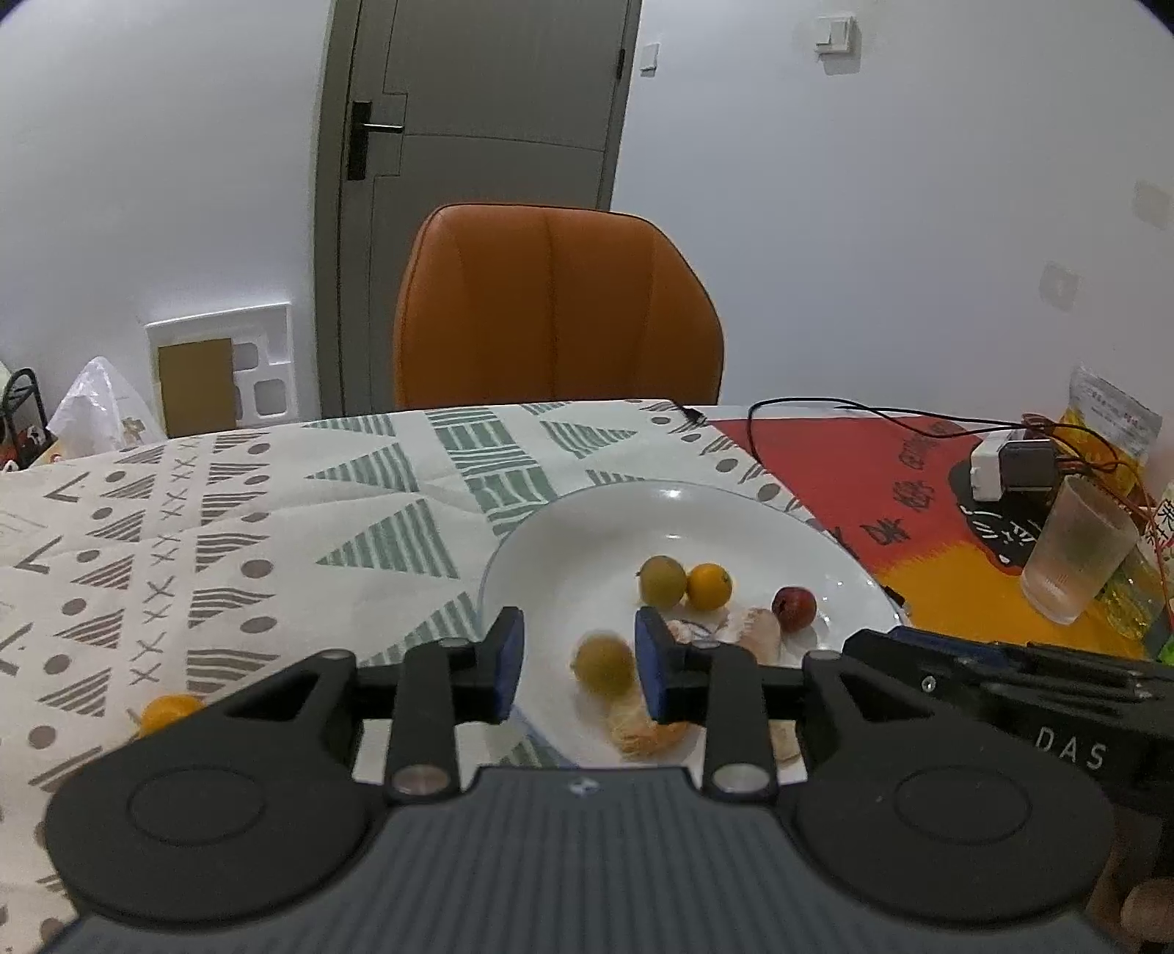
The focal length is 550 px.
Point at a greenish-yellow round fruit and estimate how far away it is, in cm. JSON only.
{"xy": [661, 580], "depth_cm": 26.9}
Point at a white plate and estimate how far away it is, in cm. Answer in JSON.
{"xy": [588, 529], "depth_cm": 29.3}
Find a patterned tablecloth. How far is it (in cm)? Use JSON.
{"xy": [220, 514], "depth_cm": 28.8}
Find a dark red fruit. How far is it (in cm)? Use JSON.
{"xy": [793, 607], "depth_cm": 26.4}
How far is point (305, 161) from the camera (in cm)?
113.4
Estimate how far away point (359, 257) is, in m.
1.347
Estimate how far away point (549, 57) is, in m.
1.217
